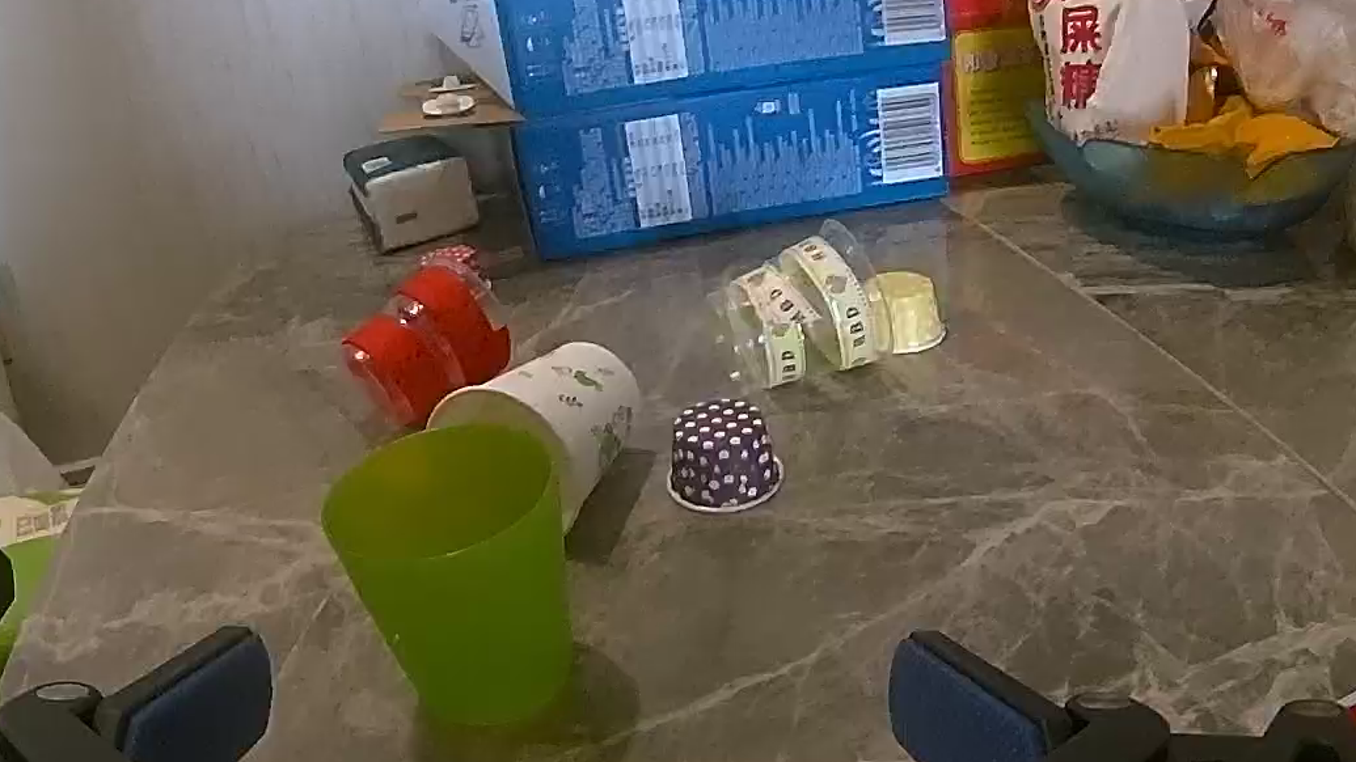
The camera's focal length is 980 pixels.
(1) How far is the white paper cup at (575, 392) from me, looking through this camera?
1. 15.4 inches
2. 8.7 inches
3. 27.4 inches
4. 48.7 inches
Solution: 1. 15.4 inches
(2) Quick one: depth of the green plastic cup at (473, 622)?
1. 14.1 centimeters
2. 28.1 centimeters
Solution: 2. 28.1 centimeters
